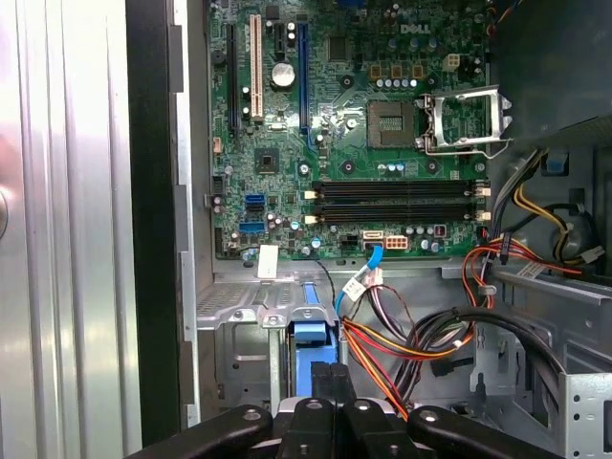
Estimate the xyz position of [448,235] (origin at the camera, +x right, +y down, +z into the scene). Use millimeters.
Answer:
(129, 1, 341)

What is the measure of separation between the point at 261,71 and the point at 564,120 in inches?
9.15

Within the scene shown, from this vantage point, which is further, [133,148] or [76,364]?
[76,364]

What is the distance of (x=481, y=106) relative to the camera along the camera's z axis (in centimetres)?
33.6

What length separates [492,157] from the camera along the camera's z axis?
0.319 metres

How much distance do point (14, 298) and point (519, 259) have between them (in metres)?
0.453

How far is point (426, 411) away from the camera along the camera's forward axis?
110mm

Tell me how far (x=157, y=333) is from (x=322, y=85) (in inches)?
9.88

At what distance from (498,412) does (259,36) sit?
1.274 ft

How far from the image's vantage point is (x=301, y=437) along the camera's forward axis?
93 millimetres

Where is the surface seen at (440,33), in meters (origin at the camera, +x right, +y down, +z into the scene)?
(0.120, -0.179, 0.334)

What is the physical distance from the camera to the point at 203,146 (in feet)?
1.030

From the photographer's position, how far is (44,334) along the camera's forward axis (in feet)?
1.162

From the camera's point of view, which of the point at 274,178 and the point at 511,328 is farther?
the point at 274,178

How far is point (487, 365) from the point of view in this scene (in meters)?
0.304

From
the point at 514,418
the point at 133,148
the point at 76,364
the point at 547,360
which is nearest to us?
the point at 133,148

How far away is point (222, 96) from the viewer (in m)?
0.330

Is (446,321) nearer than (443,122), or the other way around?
(446,321)

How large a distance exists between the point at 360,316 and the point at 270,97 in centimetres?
21.4

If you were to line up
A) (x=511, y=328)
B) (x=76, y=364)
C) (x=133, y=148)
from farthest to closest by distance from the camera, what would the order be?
1. (x=76, y=364)
2. (x=511, y=328)
3. (x=133, y=148)

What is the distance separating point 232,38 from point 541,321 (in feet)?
1.096

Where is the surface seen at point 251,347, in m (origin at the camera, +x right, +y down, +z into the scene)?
(-0.051, 0.106, 0.354)

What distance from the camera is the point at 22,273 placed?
35.1 cm
